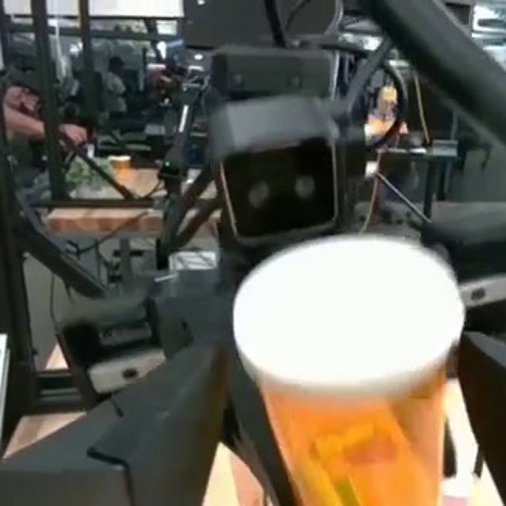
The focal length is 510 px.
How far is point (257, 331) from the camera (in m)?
0.096
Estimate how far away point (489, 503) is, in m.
0.431
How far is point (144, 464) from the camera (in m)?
0.063
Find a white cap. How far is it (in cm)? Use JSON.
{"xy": [348, 308], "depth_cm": 9.7}
